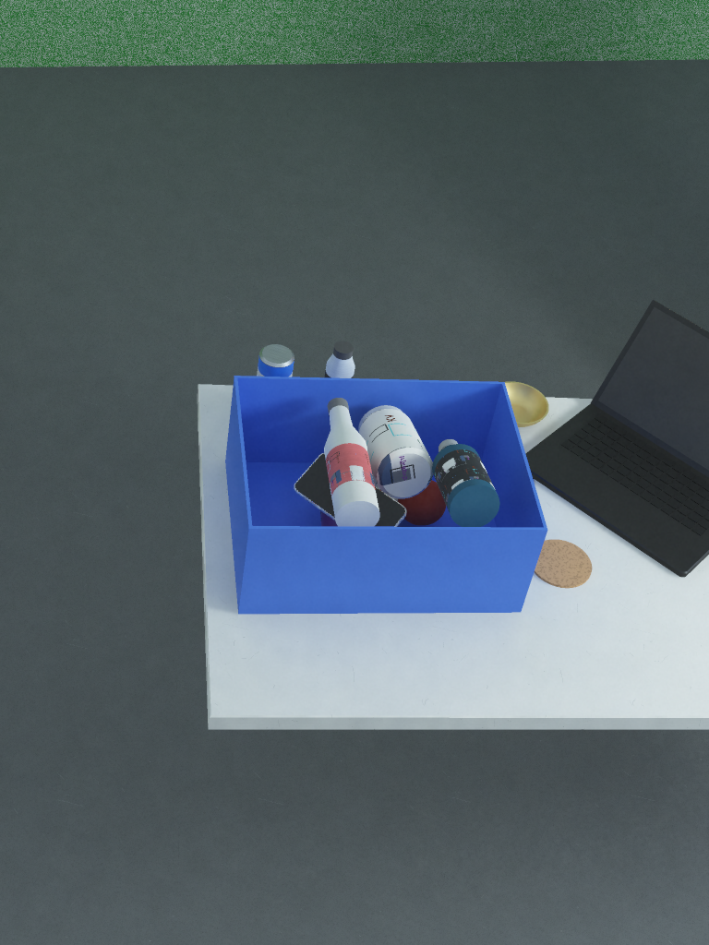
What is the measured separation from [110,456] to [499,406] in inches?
51.36

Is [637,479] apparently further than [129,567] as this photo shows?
No

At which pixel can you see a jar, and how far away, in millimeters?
[395, 452], 2039 millimeters

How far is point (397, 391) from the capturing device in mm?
2162

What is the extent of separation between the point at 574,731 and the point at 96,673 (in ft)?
3.059

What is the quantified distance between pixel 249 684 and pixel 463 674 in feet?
0.955

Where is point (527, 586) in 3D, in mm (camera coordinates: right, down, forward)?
(240, 158, 2048)

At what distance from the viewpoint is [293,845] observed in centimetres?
261.3

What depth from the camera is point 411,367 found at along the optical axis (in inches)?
142.16

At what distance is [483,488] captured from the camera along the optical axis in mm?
1960

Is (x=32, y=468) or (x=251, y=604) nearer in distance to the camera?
(x=251, y=604)

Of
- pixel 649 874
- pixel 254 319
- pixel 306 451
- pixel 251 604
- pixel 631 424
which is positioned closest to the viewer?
pixel 251 604

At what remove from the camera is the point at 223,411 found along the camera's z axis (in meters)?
2.305

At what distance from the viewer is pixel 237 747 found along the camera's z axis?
274.6 cm

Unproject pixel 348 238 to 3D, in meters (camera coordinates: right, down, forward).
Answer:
(-0.016, -0.629, 3.966)

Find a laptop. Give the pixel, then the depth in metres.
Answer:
(642, 444), 2.363 metres

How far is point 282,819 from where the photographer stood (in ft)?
8.691

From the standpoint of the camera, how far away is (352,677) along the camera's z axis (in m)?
1.962

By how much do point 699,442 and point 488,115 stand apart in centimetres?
243.8
